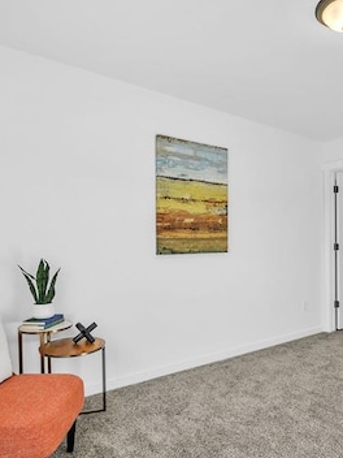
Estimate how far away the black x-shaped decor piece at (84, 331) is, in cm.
230.3
